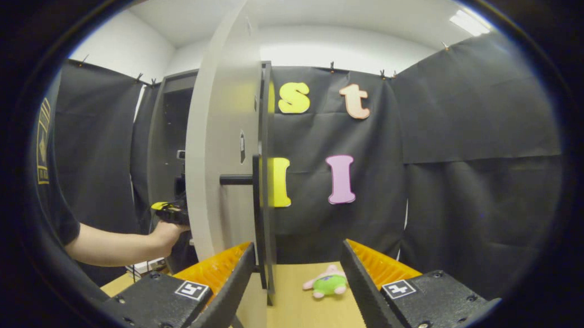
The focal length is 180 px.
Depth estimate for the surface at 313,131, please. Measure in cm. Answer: Depth: 100.5cm.
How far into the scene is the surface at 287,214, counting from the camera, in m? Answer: I'd estimate 0.949m.
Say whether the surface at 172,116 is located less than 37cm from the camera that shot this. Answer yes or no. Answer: No.
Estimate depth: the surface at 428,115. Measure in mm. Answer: The surface at 428,115 sits about 732mm away.
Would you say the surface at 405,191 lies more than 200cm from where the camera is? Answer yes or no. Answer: No.
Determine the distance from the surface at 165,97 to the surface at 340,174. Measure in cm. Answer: Around 91.4cm, point to point.
